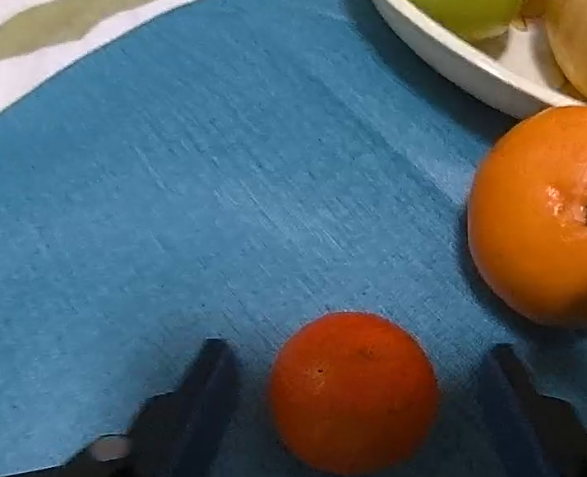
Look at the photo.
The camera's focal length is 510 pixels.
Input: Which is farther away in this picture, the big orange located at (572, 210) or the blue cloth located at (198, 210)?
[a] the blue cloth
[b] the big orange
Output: [a] the blue cloth
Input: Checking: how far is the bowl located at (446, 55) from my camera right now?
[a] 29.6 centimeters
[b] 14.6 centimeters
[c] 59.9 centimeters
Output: [b] 14.6 centimeters
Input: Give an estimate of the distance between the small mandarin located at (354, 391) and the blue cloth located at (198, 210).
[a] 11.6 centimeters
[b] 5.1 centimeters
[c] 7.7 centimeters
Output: [c] 7.7 centimeters
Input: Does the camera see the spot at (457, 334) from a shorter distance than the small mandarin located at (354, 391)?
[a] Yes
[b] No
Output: [b] No
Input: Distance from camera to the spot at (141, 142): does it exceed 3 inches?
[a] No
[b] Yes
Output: [b] Yes
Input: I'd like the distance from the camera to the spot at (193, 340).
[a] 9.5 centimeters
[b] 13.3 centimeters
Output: [b] 13.3 centimeters
